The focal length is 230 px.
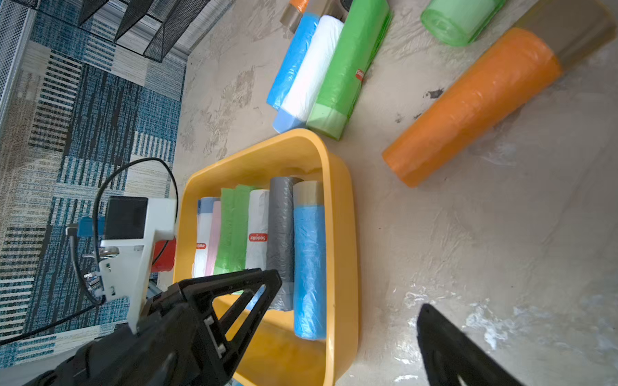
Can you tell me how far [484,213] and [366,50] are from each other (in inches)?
7.70

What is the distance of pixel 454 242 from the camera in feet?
0.661

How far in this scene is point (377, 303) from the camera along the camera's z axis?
23.8 cm

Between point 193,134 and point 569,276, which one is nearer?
point 569,276

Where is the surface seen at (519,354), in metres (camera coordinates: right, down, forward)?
(0.148, 0.106, 0.168)

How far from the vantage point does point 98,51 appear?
0.654 m

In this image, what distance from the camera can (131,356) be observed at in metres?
0.066

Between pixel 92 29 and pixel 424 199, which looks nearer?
pixel 424 199

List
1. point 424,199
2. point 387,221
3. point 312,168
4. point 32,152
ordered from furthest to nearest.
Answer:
point 32,152
point 312,168
point 387,221
point 424,199

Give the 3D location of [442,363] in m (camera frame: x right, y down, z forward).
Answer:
(0.047, 0.055, 0.083)

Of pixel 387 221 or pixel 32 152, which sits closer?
pixel 387 221

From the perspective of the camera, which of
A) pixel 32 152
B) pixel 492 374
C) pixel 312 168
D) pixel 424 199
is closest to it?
pixel 492 374

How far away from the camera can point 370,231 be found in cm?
25.2

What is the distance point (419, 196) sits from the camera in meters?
0.224

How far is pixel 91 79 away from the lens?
64.1cm

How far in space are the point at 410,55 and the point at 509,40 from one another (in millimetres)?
102

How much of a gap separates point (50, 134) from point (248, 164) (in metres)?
0.645

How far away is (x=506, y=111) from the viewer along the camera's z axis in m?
0.168

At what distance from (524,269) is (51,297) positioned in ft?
3.090

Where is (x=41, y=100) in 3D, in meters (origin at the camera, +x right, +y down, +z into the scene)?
(-0.690, -0.222, 0.568)

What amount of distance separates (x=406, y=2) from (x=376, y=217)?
22.9 cm

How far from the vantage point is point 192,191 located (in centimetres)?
42.9

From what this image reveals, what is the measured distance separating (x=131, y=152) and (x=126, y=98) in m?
0.159
